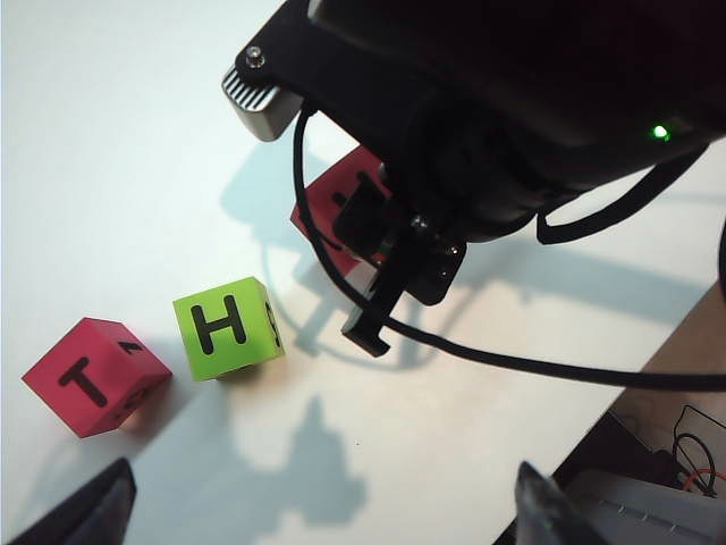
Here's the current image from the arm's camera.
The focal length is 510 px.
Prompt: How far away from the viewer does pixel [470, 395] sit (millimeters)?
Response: 361

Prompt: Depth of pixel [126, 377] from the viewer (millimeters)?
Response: 305

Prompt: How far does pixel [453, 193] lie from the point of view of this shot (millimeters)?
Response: 190

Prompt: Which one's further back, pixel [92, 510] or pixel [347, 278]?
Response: pixel [347, 278]

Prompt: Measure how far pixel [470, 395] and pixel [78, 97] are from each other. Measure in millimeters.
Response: 360

